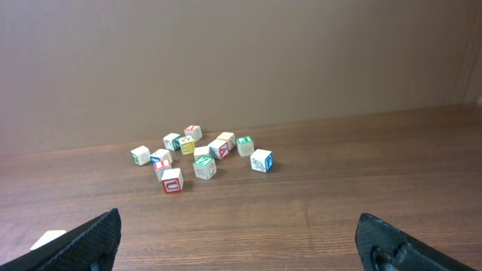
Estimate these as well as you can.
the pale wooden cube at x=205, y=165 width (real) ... 3.9 cm.
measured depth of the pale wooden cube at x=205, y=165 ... 44.6 cm.
